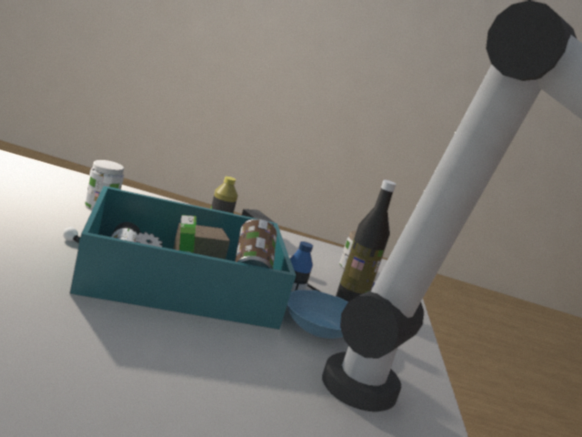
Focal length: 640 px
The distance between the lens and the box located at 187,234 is 1.23 meters.
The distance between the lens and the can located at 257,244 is 1.24 meters.
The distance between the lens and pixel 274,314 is 1.25 meters.
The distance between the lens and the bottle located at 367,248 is 1.42 meters.
